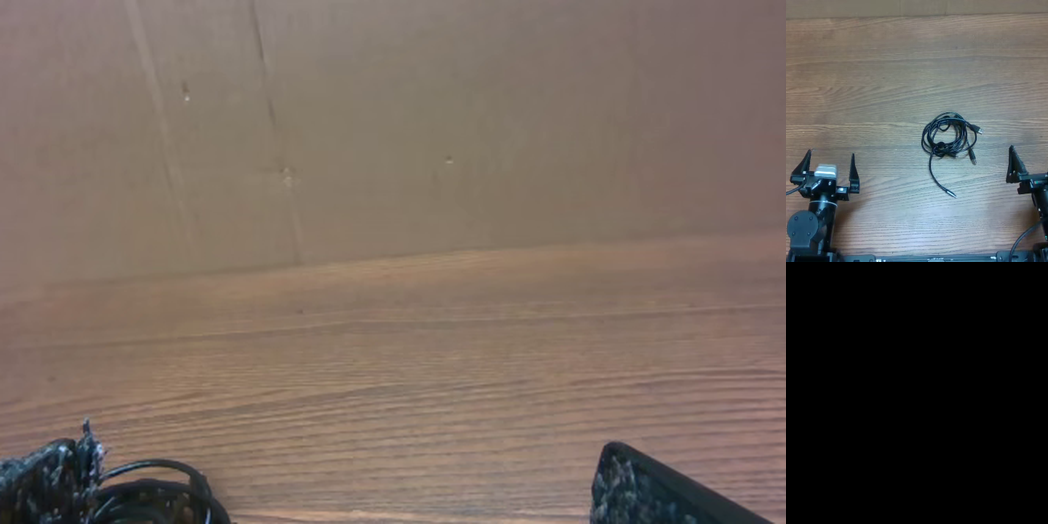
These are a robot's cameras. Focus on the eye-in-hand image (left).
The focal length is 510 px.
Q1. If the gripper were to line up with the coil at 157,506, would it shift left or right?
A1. Left.

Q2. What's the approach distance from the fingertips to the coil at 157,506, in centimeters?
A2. The coil at 157,506 is 15.5cm ahead.

